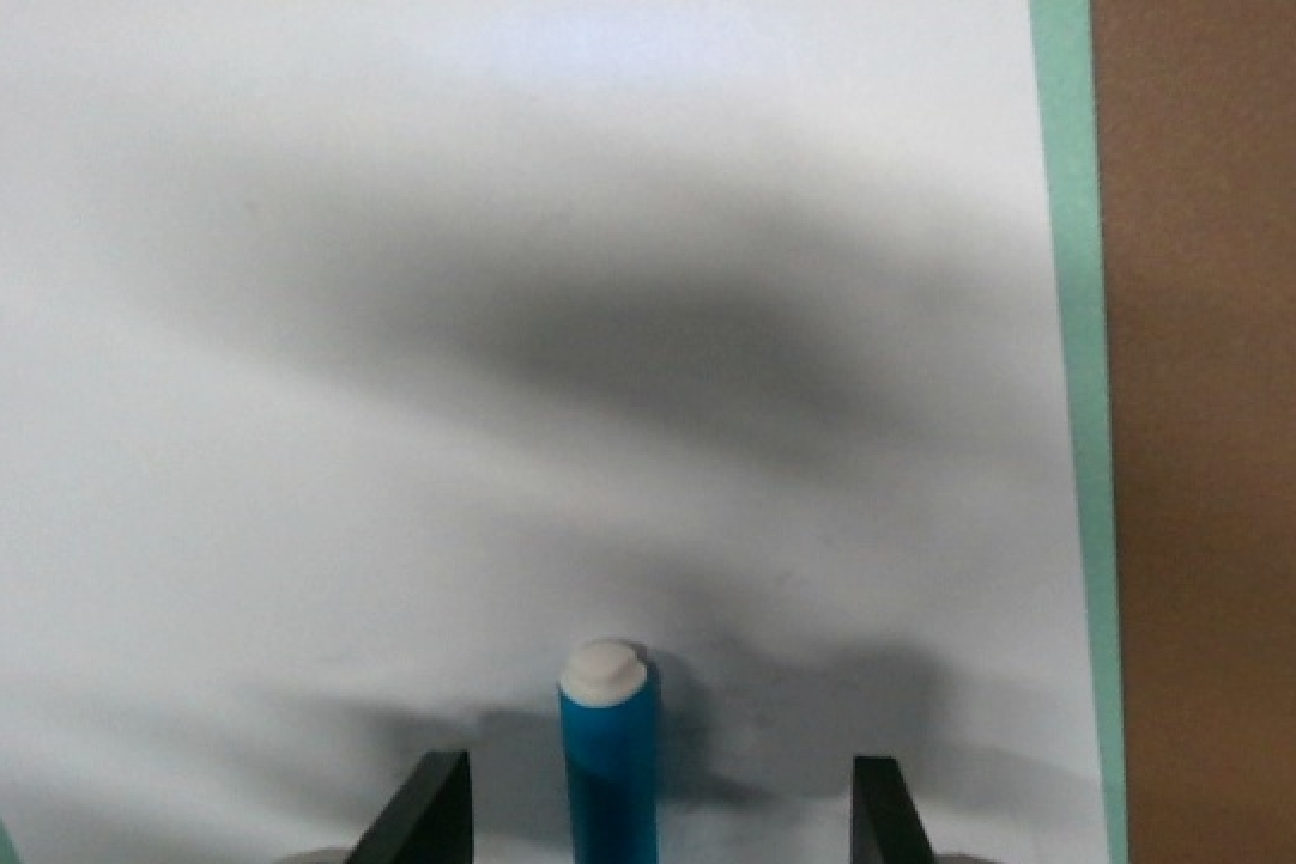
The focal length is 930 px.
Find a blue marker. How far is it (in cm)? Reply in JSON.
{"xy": [609, 704], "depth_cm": 15.8}
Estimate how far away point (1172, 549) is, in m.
0.16
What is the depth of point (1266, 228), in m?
0.15
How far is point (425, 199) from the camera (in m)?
0.15
